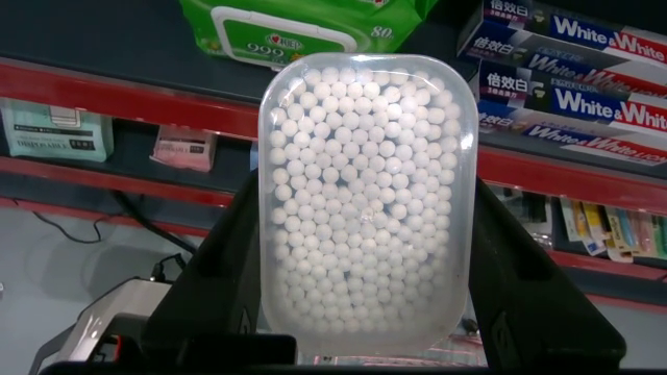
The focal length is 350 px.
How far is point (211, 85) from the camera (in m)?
0.33
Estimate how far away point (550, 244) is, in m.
0.75
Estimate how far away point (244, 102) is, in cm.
33.6
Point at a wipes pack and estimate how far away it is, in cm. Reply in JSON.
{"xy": [257, 31], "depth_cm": 27.7}
